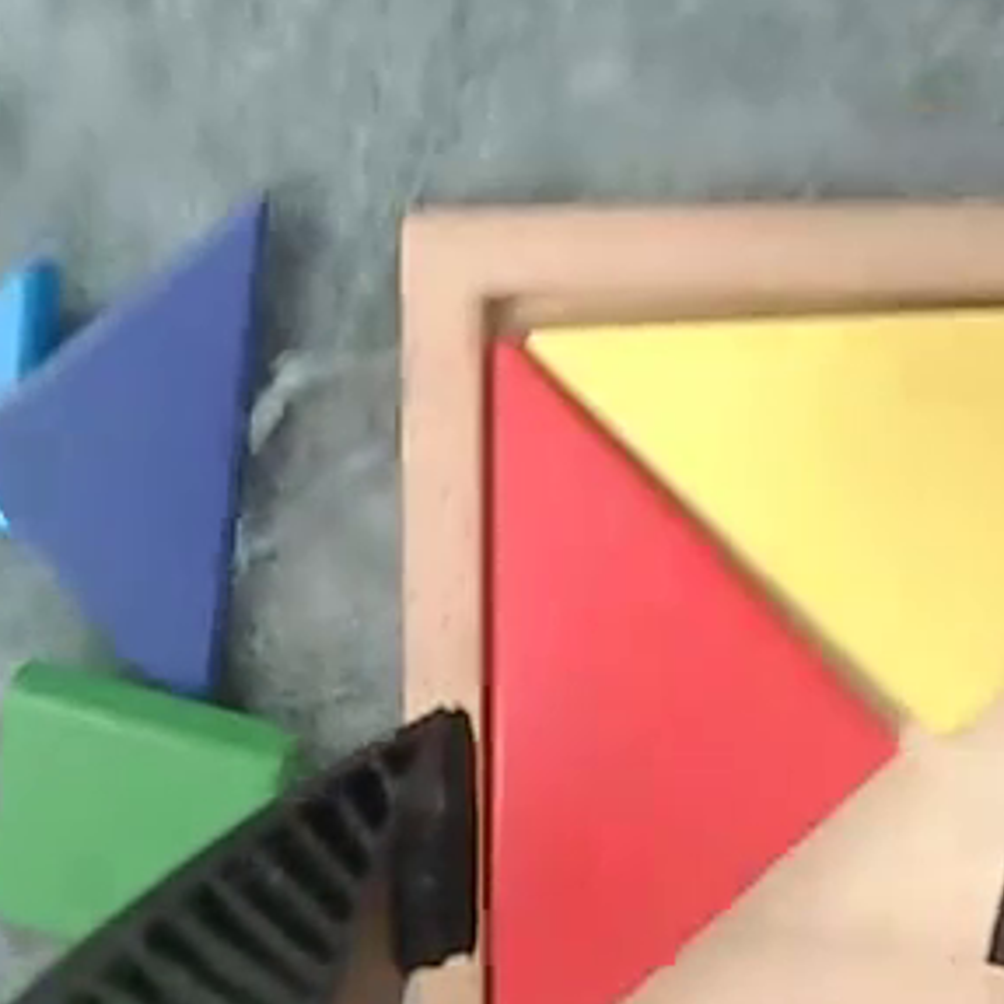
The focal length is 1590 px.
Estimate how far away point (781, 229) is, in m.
0.187
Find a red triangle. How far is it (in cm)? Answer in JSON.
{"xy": [676, 736], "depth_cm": 19.6}
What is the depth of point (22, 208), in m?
0.213
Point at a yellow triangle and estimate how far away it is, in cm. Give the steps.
Location: (932, 481)
Endpoints: (959, 313), (977, 712)
Span in pixels = √((977 − 959)² + (712 − 313)²) = 399 px
True span ≈ 4.7 cm
Depth = focal length × true span / span in pixels = 1590 × 4.7 / 399 = 18.7 cm
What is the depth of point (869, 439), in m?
0.187
